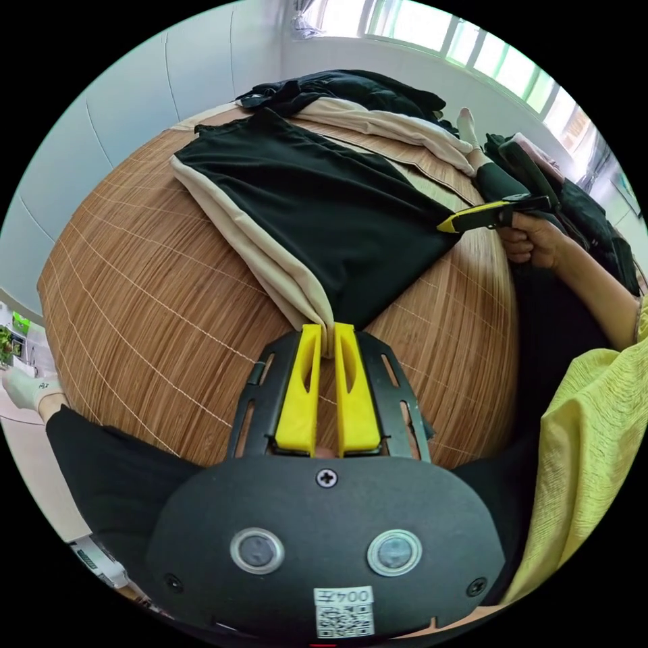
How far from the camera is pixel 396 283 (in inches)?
9.27

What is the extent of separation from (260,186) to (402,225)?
23.7 cm

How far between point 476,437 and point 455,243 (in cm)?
31.7

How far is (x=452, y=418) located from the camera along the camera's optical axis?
20.5cm

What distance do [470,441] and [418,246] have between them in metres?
0.304

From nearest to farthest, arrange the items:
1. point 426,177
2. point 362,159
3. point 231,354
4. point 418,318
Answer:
point 231,354 < point 418,318 < point 362,159 < point 426,177

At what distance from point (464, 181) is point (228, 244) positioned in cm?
63.8

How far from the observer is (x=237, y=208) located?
202 mm

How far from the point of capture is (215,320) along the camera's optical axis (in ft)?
0.643

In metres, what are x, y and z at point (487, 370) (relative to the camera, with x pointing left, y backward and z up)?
(-0.245, -0.226, -0.062)

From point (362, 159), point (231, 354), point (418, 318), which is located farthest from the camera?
point (362, 159)

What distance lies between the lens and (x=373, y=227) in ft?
0.815

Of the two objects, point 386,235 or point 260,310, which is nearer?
point 260,310

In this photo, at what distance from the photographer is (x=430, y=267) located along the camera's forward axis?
9.93 inches

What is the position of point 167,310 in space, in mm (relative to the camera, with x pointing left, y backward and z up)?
(202, -190, 24)

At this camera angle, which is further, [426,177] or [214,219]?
[426,177]

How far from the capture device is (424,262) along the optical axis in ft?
0.817

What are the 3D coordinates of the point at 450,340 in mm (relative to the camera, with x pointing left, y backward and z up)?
(-168, -228, -14)

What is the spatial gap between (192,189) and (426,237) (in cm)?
41.3

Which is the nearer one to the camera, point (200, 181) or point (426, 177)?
point (200, 181)

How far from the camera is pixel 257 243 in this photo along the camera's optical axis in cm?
19.6

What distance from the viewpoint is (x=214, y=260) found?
0.214 metres
